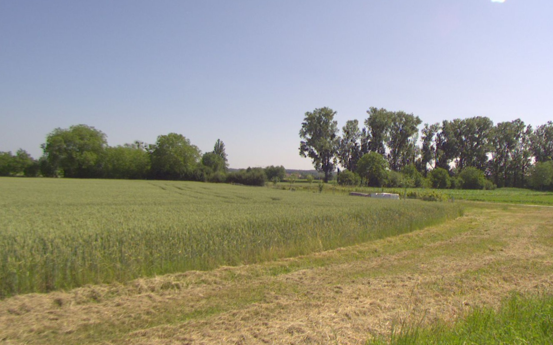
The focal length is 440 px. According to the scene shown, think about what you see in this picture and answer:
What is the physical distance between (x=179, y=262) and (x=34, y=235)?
2815mm

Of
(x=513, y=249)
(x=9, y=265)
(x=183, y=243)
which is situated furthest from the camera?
(x=513, y=249)

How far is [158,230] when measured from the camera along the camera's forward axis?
10656mm

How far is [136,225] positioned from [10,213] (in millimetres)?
6950

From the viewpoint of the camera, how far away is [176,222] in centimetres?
1285

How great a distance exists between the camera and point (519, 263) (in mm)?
10541

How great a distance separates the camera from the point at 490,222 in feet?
75.3

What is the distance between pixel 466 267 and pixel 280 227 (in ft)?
17.0

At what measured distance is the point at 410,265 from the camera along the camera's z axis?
35.3 feet

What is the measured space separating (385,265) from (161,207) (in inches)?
487

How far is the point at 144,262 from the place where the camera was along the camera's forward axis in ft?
30.6

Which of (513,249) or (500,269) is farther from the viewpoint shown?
(513,249)

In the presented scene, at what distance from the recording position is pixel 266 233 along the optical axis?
12.3m

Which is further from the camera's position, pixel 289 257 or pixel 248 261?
pixel 289 257

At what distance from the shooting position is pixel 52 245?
28.6ft

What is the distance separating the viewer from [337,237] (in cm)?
1355

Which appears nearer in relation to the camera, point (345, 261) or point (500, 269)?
point (500, 269)

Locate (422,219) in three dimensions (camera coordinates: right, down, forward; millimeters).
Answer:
(6775, 2081, 19873)

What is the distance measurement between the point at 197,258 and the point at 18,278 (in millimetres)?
3350

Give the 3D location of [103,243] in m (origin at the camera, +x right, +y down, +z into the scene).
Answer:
(-3.44, 1.38, 9.21)

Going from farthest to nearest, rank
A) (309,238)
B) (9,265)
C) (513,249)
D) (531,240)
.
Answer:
(531,240) → (513,249) → (309,238) → (9,265)

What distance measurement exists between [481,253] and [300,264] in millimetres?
5751

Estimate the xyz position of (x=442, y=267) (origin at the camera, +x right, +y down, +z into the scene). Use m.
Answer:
(4.09, 2.25, 10.46)
